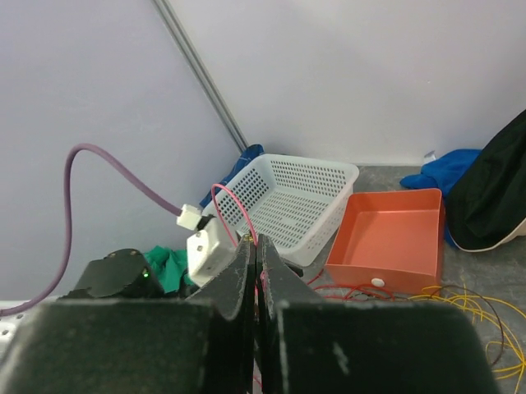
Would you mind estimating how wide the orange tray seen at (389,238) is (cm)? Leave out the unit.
18.8
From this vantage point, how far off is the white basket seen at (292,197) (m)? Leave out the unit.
0.880
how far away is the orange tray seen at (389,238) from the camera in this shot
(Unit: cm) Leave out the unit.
64.5
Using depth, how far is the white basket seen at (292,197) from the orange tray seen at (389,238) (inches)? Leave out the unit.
12.0
